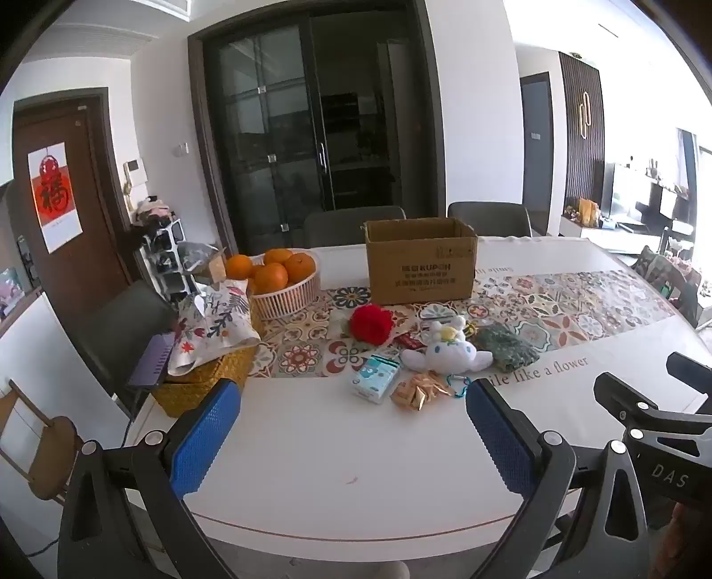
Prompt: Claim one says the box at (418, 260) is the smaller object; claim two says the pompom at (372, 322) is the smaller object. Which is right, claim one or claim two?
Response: claim two

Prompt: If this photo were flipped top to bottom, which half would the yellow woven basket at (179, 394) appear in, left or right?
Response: left

